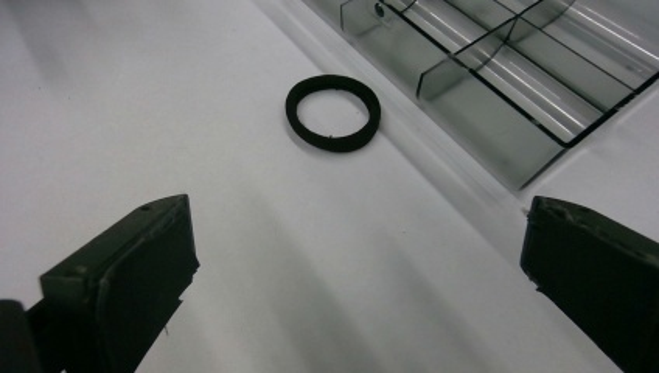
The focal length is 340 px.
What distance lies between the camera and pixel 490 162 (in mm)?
145

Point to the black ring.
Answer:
[333,112]

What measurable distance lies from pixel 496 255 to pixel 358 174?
67 millimetres

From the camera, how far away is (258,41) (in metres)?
0.197

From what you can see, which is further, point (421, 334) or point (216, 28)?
point (216, 28)

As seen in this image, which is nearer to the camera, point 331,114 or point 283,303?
point 283,303

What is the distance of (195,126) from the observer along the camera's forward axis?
0.571 feet

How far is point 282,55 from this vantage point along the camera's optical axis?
0.628 feet

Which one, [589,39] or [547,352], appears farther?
[589,39]

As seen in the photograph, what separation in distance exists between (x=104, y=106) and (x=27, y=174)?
1.96 inches

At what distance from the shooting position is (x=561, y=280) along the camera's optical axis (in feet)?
0.244

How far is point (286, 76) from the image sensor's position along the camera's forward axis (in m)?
0.184

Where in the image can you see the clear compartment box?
(498, 70)

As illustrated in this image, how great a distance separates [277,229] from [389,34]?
9.9 centimetres

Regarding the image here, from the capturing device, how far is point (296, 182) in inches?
6.17

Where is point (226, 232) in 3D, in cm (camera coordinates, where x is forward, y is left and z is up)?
(14.8, 4.5, -2.0)

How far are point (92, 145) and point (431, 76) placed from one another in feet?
0.556

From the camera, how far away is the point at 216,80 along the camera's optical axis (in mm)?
186

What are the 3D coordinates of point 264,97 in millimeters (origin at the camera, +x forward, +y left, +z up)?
(179, 33, 48)
